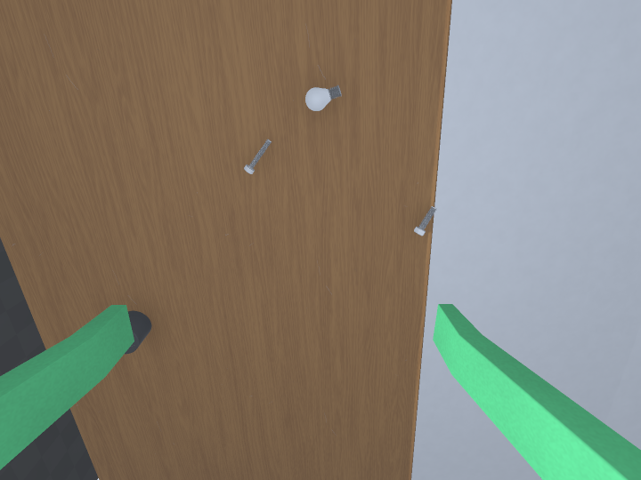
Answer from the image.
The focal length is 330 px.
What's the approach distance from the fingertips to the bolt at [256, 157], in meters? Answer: 0.288 m.
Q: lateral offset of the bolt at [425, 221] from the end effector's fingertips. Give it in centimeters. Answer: 14.4 cm to the right.
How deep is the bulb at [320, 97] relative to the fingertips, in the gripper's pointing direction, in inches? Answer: 10.8 in.
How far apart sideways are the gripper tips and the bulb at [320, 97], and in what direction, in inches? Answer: 0.7 in to the right.
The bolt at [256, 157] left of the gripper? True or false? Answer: True.
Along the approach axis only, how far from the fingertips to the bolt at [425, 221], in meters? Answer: 0.290 m.
